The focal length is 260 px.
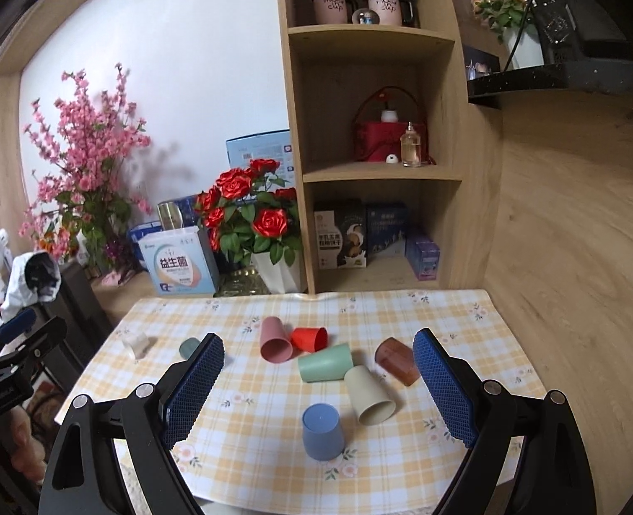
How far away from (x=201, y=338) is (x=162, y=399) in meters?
0.646

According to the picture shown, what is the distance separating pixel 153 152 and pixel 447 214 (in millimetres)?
1196

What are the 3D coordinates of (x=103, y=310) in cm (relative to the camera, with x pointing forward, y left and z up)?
(83.4, 93.4, -22.1)

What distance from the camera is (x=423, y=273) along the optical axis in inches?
32.25

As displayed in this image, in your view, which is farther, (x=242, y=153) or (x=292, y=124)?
(x=242, y=153)

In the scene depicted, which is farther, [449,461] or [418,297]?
[418,297]

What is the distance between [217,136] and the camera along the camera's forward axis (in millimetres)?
905

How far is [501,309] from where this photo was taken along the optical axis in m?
0.589

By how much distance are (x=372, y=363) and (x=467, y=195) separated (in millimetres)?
491

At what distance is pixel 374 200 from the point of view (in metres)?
0.978

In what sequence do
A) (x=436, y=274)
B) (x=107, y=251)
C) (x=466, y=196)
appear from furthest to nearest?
(x=107, y=251), (x=436, y=274), (x=466, y=196)

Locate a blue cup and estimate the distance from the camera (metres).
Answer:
[322,431], 0.300 metres

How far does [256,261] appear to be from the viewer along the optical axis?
0.722 meters

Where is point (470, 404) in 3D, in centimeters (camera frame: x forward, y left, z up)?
(6.2, -5.0, -4.6)

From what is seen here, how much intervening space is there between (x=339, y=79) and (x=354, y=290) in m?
0.750

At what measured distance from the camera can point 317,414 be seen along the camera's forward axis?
0.326 metres

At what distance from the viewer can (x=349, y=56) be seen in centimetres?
63.5

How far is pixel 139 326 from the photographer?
2.243 feet

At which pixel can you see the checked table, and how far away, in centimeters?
[253,443], 37.0 centimeters
